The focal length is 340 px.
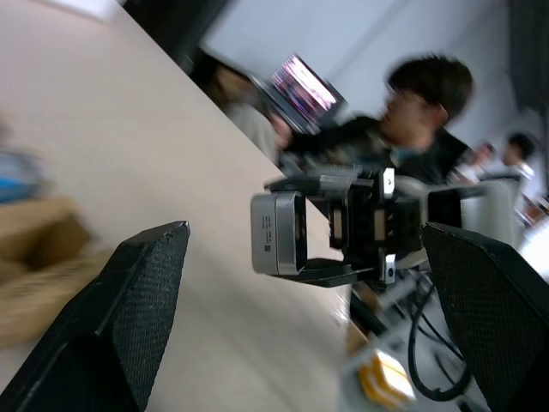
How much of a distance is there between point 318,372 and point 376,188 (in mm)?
213

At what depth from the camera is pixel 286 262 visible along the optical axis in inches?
6.97

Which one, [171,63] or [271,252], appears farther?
[171,63]

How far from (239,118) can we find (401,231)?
2.249ft

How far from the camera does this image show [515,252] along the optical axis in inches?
2.85

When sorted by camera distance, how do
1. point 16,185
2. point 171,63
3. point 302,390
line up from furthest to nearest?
point 171,63, point 302,390, point 16,185

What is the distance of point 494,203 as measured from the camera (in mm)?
184

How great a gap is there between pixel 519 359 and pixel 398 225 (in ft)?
0.512

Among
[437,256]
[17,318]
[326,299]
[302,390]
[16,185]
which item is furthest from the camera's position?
[326,299]

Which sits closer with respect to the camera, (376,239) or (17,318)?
(17,318)

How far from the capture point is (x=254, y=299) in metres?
0.344

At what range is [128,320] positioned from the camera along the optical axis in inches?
2.45

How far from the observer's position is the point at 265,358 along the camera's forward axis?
298 mm

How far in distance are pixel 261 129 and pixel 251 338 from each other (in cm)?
63.5

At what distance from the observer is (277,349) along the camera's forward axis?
0.317m

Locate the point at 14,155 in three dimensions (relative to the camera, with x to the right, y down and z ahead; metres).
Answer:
(-0.152, -0.032, 0.197)

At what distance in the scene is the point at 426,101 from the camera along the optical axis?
944 millimetres

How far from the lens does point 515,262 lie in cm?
7.0

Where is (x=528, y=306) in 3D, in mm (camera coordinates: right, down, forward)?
(46, 17, 60)

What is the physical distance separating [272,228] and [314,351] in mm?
231

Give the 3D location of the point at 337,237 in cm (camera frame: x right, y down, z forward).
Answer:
(4.6, 2.0, 24.2)

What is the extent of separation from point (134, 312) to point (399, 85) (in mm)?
1058

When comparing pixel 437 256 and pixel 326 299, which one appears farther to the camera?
pixel 326 299
